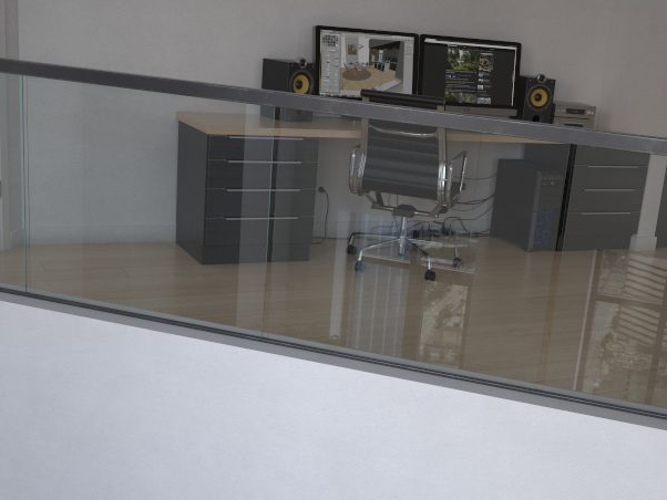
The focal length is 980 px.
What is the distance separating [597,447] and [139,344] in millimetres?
1696

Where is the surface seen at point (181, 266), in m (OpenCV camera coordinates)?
(-0.56, 0.06, 3.66)

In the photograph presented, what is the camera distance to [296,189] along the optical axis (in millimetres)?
3438

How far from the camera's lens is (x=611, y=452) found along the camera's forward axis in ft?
10.2

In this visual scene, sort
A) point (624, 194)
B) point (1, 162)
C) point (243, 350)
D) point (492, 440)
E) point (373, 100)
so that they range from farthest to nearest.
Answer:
point (373, 100) > point (1, 162) > point (243, 350) > point (492, 440) > point (624, 194)

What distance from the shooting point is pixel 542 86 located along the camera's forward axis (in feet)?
20.7

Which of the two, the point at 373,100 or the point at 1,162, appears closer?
the point at 1,162

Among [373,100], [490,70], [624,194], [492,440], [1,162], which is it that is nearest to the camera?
[624,194]

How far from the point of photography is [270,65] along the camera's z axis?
568 centimetres

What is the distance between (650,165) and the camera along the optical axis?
3.00 meters

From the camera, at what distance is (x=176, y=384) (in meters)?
3.65

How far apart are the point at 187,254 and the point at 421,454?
1119 mm

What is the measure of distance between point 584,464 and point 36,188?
226 centimetres

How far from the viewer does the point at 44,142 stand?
12.3 ft

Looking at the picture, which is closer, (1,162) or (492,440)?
(492,440)

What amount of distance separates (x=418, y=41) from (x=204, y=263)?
295 centimetres

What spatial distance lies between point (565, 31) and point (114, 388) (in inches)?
166

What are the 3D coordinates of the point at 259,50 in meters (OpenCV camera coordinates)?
(-0.42, -1.15, 5.78)

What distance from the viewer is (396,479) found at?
3411 mm

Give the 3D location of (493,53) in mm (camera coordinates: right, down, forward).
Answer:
(1015, -1243, 6250)

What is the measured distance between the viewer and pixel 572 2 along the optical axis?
6.58m

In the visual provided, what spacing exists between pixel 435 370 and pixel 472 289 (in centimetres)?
32

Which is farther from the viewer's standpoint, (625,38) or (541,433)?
(625,38)
